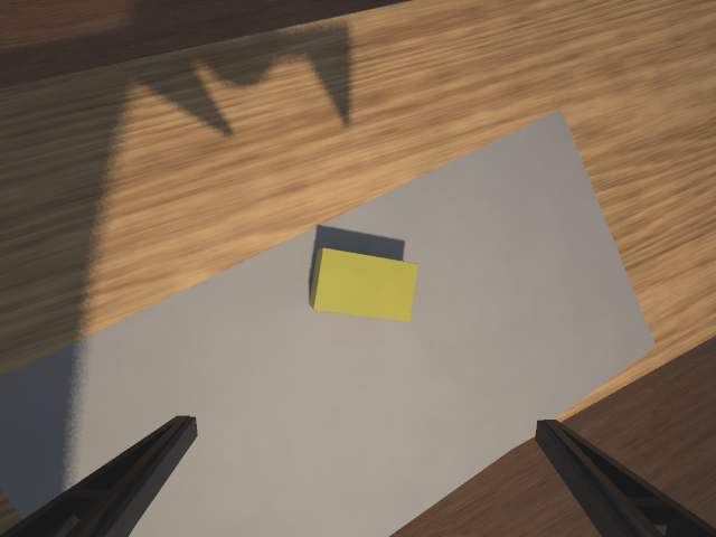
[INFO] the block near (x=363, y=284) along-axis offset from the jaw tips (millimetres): 233
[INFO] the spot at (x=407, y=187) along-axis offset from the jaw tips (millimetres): 308
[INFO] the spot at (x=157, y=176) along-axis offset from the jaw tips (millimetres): 248
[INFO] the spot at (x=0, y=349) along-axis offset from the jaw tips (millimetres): 188
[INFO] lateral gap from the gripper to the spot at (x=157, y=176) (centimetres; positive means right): -19.1
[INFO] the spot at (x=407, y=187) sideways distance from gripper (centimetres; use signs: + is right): +4.5
